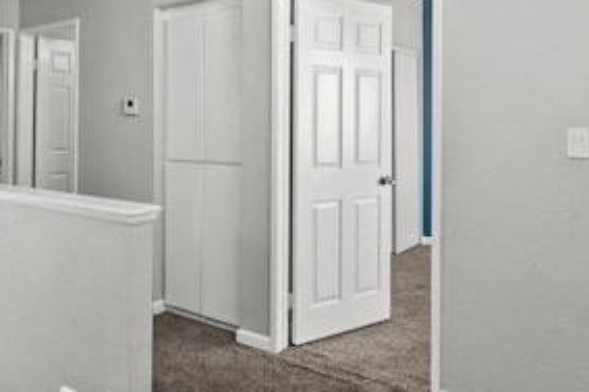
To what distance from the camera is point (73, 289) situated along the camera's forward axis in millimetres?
2610

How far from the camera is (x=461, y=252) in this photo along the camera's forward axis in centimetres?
277

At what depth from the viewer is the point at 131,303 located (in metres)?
2.39

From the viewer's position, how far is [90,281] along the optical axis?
8.30ft

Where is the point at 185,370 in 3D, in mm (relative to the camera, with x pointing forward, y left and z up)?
(3135, 552, -844)

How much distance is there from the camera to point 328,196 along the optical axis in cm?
356

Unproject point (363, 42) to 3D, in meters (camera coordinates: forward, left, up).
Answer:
(3.72, -0.40, 0.93)

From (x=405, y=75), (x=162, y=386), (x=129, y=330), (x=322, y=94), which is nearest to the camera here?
(x=129, y=330)

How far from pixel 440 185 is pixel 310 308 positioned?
1.11m

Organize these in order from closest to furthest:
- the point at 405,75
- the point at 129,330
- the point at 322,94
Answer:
1. the point at 129,330
2. the point at 322,94
3. the point at 405,75

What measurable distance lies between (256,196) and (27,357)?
4.63 ft

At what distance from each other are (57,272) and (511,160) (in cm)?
196

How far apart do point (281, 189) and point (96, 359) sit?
1.30 m

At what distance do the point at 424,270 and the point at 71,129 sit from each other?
3.16m

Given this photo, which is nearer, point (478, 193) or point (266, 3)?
point (478, 193)

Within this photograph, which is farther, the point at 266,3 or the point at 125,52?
the point at 125,52

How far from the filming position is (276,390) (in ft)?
9.73

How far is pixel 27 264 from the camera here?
9.29 feet

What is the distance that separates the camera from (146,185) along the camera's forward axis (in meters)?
4.05

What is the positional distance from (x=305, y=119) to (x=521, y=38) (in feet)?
3.96

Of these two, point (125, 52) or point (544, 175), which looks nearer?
point (544, 175)

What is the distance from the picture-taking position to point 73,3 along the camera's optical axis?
429 cm

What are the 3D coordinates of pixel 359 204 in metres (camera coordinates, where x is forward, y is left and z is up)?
(3.78, -0.36, -0.03)
